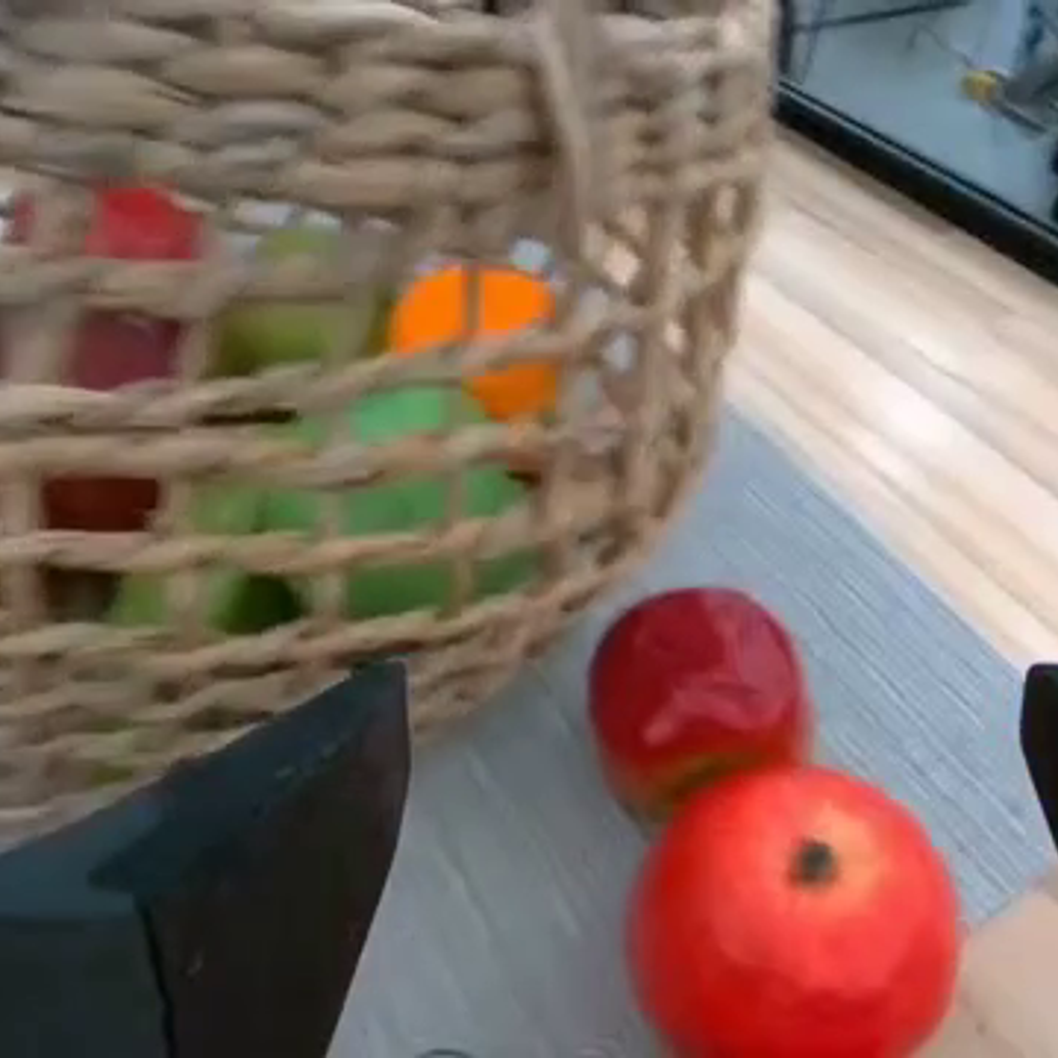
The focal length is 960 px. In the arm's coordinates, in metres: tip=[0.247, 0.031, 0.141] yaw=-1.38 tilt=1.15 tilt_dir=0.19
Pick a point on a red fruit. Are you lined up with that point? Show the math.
Red fruit: pixel (797, 912)
Going straight down, the gripper lands at: (692, 1033)
Offset right in the image ≈ 0.021 m
Offset up in the image ≈ 0.018 m
Image right, in the arm's axes = (cos(yaw), sin(yaw)) = (cos(-1.38), sin(-1.38)) = (0.190, -0.982)
Image up, in the arm's axes = (-sin(yaw), cos(yaw)) = (0.982, 0.190)
Move = offset right × image right + offset up × image up = 0.021 × (0.190, -0.982) + 0.018 × (0.982, 0.190) = (0.022, -0.017) m
Goal = tip + move = (0.247, 0.031) + (0.022, -0.017) = (0.269, 0.014) m
Distance to move = √(0.022² + (-0.017)²) = 0.028 m
Lined up (within 0.02 m)? 0.028 ≥ 0.02, so no
